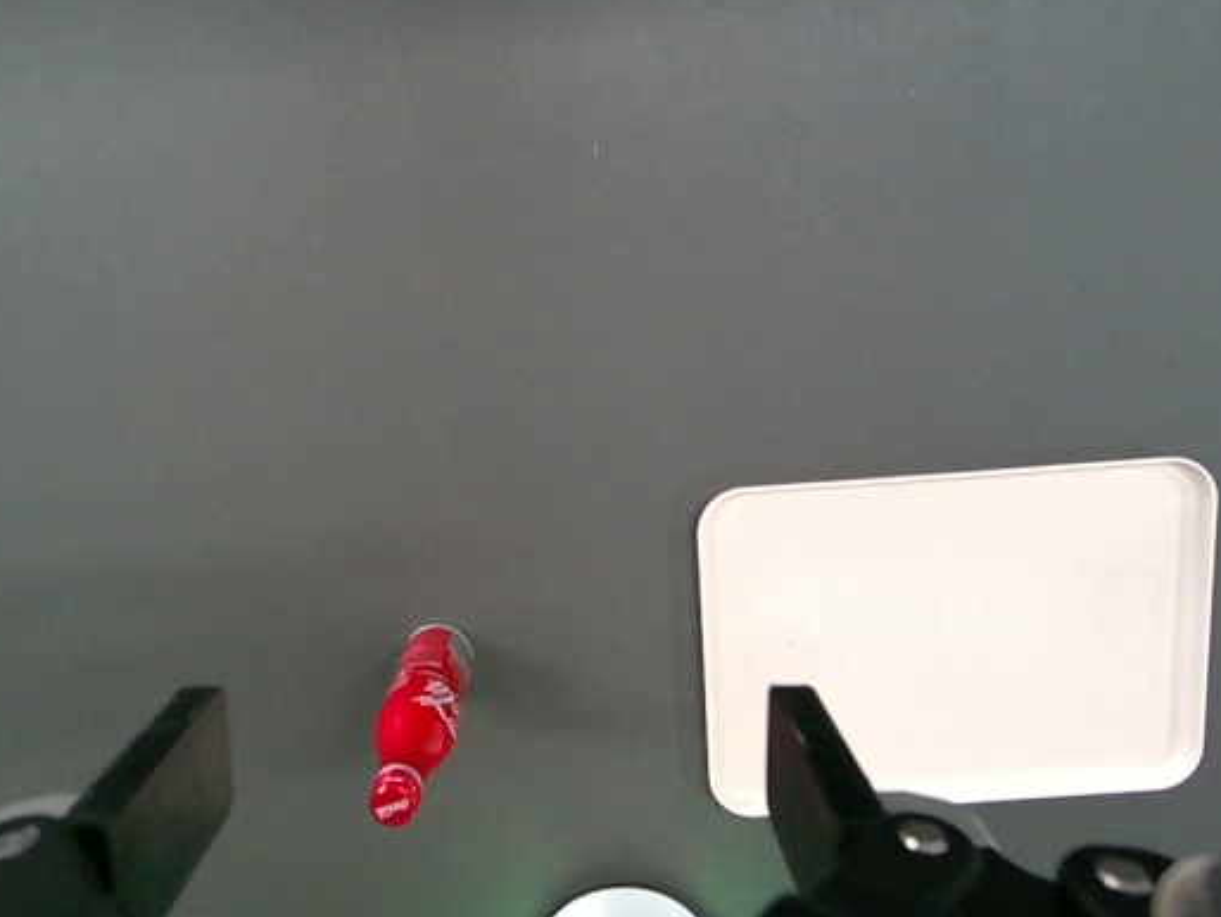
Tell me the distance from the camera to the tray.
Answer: Approximately 688 millimeters.
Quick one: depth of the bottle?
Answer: Approximately 569 millimeters.
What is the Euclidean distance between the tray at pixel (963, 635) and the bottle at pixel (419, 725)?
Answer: Approximately 413 millimeters.
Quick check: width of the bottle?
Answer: Approximately 53 millimeters.
